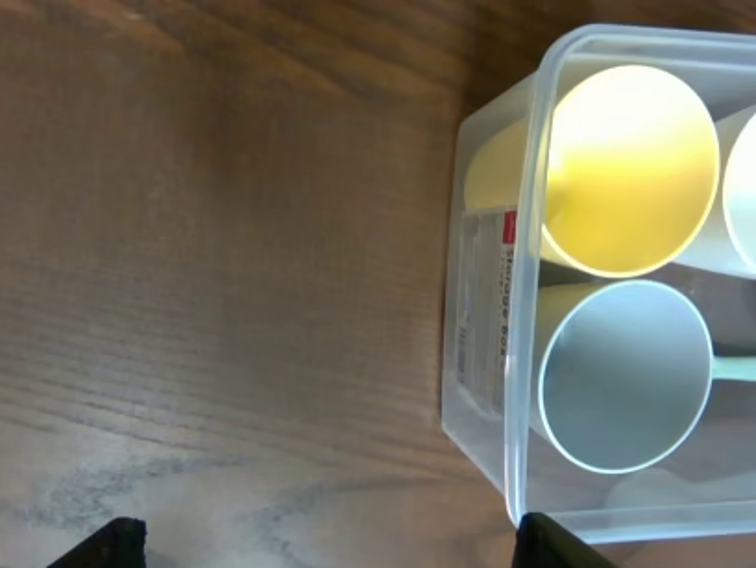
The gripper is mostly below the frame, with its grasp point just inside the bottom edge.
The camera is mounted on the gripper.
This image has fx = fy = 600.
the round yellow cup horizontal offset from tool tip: Right 13.3 centimetres.
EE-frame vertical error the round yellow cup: Up 3.3 centimetres.
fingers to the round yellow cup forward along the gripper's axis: 18.9 centimetres.
